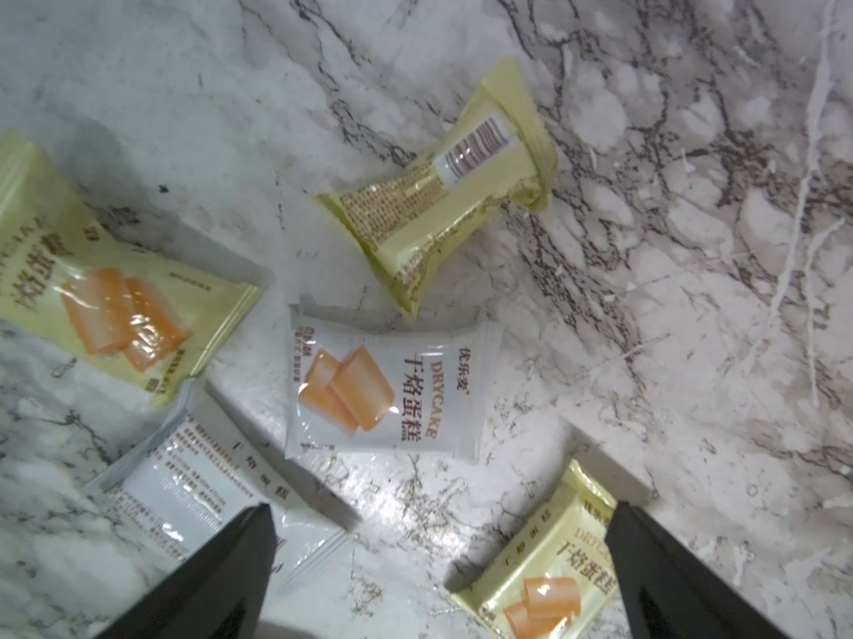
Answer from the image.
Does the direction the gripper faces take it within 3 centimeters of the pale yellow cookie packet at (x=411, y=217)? No.
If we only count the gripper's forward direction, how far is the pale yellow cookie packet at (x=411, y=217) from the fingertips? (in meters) 0.059 meters.
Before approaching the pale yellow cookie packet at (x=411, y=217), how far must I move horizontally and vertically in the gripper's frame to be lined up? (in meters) 0.008 meters left / 0.061 meters up.
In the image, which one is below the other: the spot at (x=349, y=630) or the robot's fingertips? The spot at (x=349, y=630).
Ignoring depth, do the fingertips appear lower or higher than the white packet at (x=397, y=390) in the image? Lower.
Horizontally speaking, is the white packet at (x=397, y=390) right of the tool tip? No.
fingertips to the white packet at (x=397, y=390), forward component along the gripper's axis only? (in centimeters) 4.6 centimeters.
